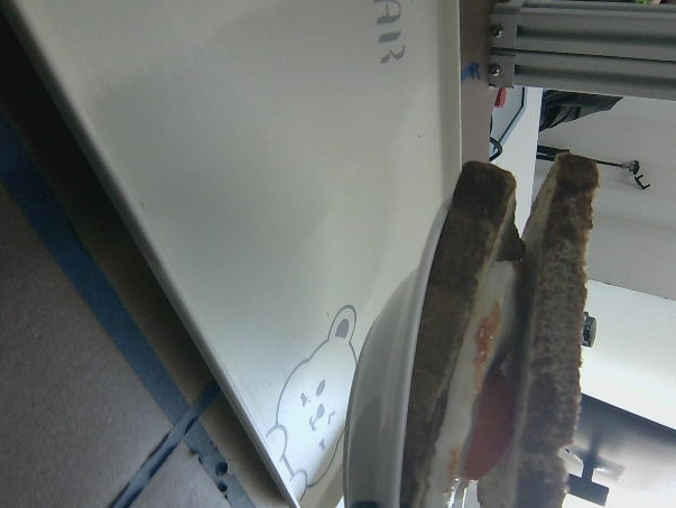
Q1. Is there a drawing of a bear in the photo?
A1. Yes, there is.

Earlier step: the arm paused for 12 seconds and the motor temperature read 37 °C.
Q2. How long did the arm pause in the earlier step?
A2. 12 seconds

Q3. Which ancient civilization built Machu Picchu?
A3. The Inca

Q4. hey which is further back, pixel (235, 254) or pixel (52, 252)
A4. Pixel (235, 254).

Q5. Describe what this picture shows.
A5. A tilted close-up shows a sandwich with white and red filling on a white dish, beside a pale tray with a cartoon bear drawn on it.

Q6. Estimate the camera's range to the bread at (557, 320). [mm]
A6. 125 mm.

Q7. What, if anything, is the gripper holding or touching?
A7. No gripper fingers can be clearly seen, so it isn't clear that anything is being held.

